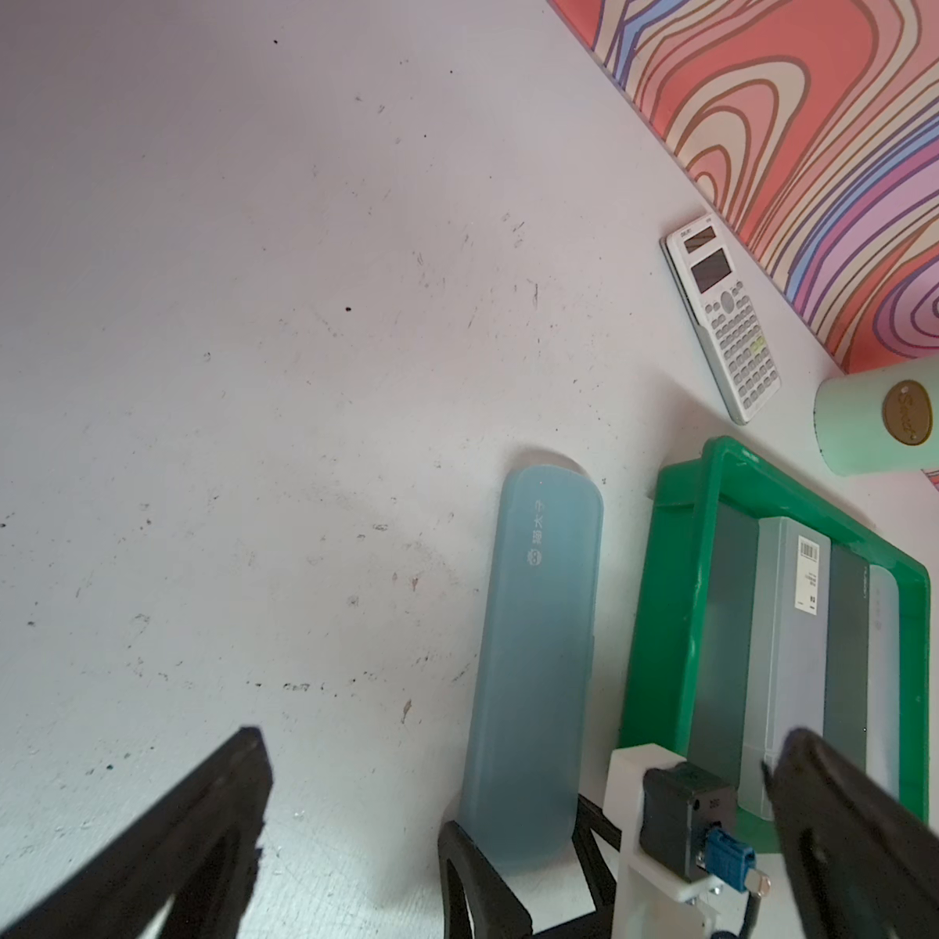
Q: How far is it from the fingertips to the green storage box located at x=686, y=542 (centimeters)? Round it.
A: 29
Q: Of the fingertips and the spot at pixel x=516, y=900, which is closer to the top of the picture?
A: the fingertips
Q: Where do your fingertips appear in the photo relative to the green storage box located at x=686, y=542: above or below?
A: below
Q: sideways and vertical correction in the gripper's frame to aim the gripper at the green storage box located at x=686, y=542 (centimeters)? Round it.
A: right: 12, then down: 12
